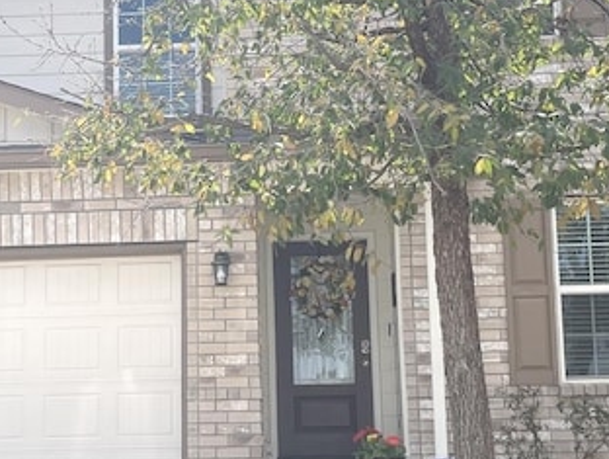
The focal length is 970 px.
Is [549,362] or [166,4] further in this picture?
[549,362]

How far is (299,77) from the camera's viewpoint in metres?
5.79

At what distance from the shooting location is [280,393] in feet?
31.4

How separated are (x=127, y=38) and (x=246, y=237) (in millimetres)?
3387

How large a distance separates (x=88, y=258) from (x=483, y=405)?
14.0 ft

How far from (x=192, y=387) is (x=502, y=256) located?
298 cm

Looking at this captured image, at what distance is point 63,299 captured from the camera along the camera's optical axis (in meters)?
8.59

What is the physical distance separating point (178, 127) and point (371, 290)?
13.4ft

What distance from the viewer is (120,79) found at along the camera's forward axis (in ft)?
27.4

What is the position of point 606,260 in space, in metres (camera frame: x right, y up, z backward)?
(2.65, -0.28, -8.84)

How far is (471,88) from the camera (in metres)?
5.39

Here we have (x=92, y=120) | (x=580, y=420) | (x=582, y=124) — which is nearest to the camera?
(x=582, y=124)

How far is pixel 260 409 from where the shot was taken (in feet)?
27.3

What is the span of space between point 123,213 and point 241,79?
2.53 m

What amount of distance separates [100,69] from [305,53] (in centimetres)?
493

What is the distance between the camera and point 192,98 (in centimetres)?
936

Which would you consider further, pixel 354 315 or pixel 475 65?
pixel 354 315

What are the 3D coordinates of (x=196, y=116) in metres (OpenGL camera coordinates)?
(-0.69, 0.72, -6.14)

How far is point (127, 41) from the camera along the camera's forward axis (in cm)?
1066

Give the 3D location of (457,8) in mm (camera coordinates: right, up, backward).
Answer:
(835, 1214, -5473)

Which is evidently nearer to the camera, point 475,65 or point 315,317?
point 475,65

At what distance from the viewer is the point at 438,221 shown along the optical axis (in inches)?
229

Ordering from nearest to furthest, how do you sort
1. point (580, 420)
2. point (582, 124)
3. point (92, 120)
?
point (582, 124)
point (92, 120)
point (580, 420)
